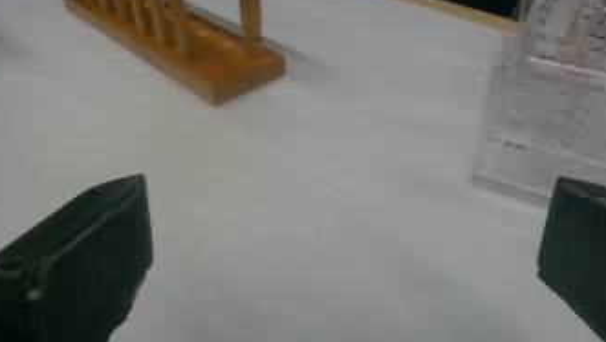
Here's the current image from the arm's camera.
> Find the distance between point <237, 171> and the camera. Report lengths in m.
Depth: 0.222 m.
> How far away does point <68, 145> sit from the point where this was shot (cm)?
Point <68, 145> sits about 23.4 cm away.
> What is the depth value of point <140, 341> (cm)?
14.9 cm.
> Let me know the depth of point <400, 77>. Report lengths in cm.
It's about 30.9 cm away.
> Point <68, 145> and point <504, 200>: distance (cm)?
Best guess: 24.9 cm.
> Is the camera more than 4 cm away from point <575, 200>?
yes
